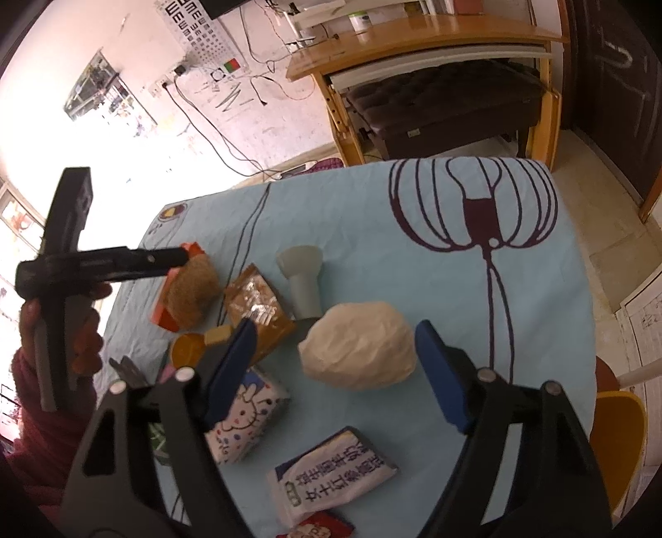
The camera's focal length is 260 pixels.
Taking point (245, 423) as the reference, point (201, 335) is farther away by 62 mm.
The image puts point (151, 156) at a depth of 1374 mm.
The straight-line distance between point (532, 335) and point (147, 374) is 325 mm.
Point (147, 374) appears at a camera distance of 189 mm.
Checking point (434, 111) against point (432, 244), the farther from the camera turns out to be point (434, 111).
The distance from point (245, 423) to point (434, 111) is 957 mm.
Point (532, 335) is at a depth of 110 mm.
